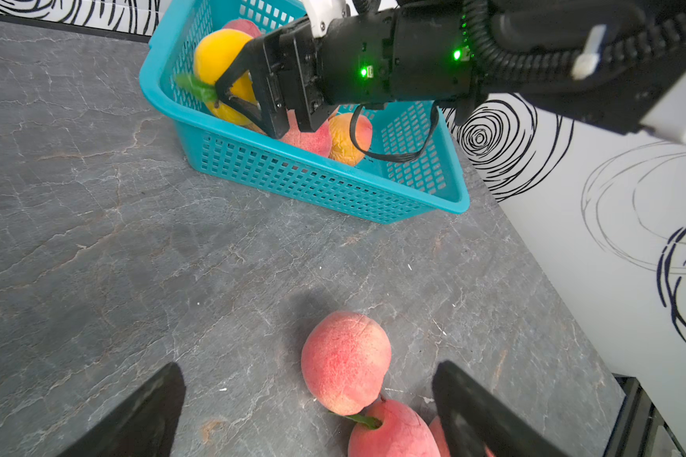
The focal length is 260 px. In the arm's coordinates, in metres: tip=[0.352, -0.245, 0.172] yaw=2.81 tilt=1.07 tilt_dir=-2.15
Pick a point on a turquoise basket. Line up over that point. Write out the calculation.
Turquoise basket: at (300, 177)
Where the gripper would land: (227, 386)
Offset right in the picture ≈ 0.040 m
Offset up in the picture ≈ 0.182 m
Picture right, in the arm's axes = (cos(yaw), sin(yaw)) = (cos(2.81), sin(2.81)) = (-0.946, 0.326)
Picture up, in the arm's axes = (-sin(yaw), cos(yaw)) = (-0.326, -0.946)
Move = offset right * picture right + offset up * picture up = 0.040 * (-0.946, 0.326) + 0.182 * (-0.326, -0.946) = (-0.097, -0.159) m
New position = tip + move = (0.352, -0.245) + (-0.097, -0.159) = (0.255, -0.404) m
Length of the move = sqrt((-0.097)^2 + (-0.159)^2) = 0.186 m
Lined up to begin with (within 0.02 m)? 0.186 >= 0.02, so no
